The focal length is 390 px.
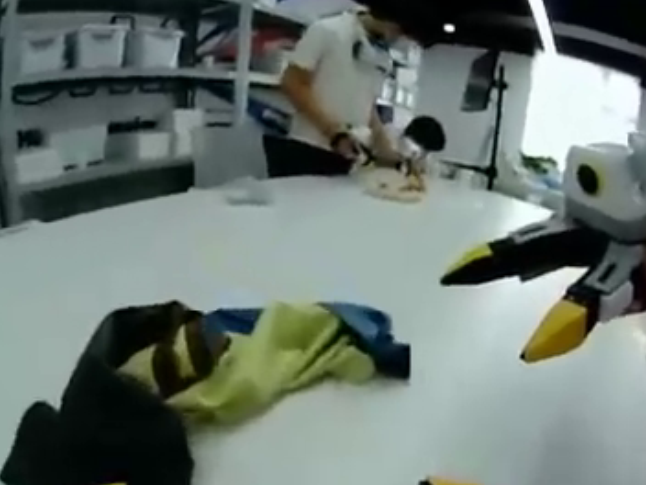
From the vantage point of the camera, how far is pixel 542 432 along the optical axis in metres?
0.306

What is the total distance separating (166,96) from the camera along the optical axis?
2.656 meters

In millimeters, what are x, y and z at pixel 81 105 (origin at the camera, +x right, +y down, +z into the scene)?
(-1544, -985, 2124)

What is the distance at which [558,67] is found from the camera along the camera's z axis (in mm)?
4595

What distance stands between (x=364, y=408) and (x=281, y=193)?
0.898 metres

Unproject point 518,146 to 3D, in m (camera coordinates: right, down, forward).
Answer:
(2.829, -1.488, 5.056)

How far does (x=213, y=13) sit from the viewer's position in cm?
252.6

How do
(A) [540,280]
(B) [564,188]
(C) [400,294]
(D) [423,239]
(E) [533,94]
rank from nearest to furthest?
(B) [564,188] < (C) [400,294] < (A) [540,280] < (D) [423,239] < (E) [533,94]

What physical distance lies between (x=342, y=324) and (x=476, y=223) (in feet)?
2.822

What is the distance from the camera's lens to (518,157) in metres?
3.735

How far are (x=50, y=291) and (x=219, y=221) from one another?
423 mm

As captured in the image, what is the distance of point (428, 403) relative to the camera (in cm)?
34.1

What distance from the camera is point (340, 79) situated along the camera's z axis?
1430 mm

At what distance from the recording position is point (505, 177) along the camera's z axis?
3.125 m

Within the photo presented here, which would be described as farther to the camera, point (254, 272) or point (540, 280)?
point (540, 280)

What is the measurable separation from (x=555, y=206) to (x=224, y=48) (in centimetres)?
288.4

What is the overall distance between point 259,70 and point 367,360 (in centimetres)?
299.4

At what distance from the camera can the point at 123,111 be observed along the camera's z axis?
2.391m

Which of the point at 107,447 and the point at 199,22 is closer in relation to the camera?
the point at 107,447

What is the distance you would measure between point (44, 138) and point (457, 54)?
547.6cm

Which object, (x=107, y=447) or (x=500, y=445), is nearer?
(x=107, y=447)

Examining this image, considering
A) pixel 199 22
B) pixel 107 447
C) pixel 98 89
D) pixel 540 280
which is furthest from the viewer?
pixel 199 22

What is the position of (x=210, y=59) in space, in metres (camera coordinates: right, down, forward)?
(-0.715, -1.264, 2.362)
